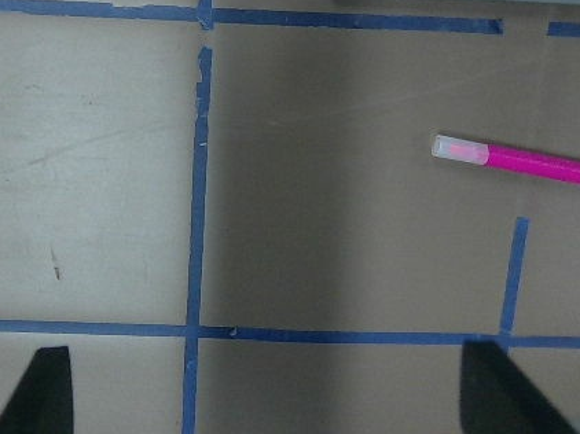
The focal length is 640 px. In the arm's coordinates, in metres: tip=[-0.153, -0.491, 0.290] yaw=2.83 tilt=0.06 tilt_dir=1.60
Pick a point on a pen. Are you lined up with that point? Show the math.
Pen: at (500, 157)
Spot straight below the gripper: (223, 137)
Gap right in the image ≈ 0.195 m
Gap up in the image ≈ -0.017 m
Image right, in the arm's axes = (cos(yaw), sin(yaw)) = (cos(2.83), sin(2.83)) = (-0.952, 0.307)
Image up, in the arm's axes = (-sin(yaw), cos(yaw)) = (-0.307, -0.952)
Move = gap right × image right + gap up × image up = 0.195 × (-0.952, 0.307) + (-0.017) × (-0.307, -0.952) = (-0.180, 0.076) m
New position = tip + move = (-0.153, -0.491) + (-0.180, 0.076) = (-0.333, -0.415) m
Distance to move = √((-0.180)² + 0.076²) = 0.195 m
Lined up (within 0.02 m)? 0.195 ≥ 0.02, so no
